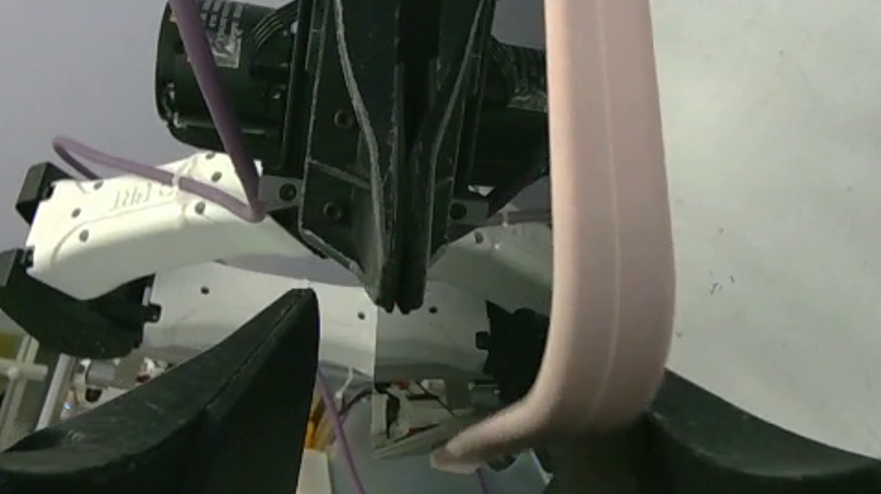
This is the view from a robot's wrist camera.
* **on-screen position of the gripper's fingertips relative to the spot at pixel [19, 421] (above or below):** Above.
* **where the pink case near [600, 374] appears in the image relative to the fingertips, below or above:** Below.
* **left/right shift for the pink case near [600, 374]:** 1.9 cm to the right.
